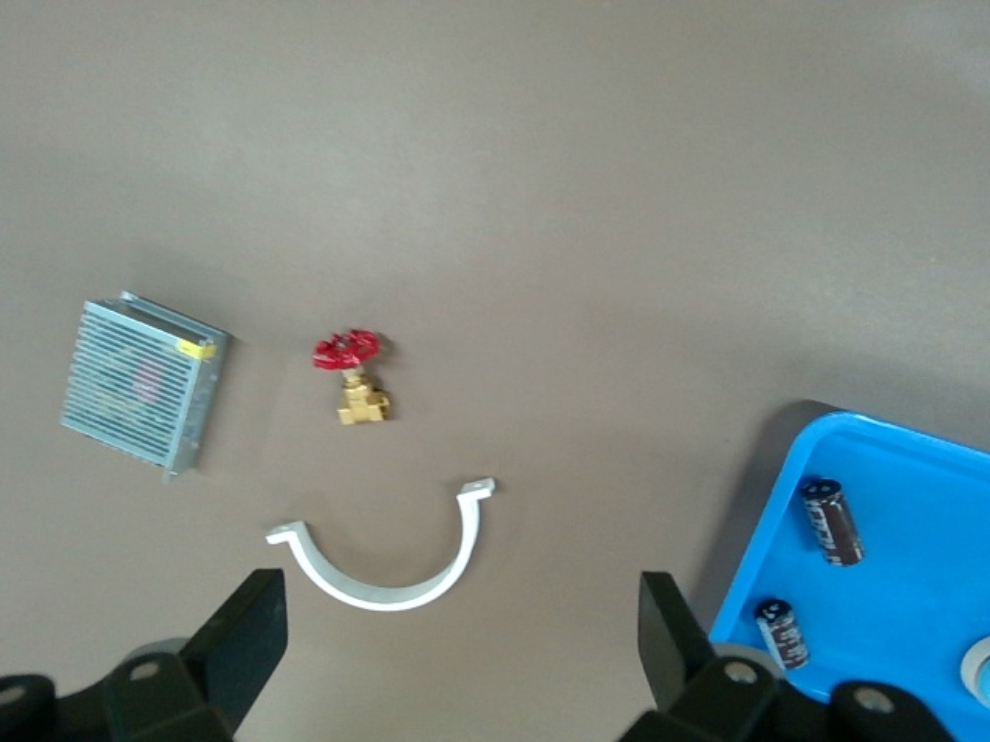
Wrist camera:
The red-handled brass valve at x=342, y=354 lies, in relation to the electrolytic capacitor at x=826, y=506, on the left side of it in the image.
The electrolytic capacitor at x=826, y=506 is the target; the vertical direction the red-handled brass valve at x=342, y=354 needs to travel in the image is down.
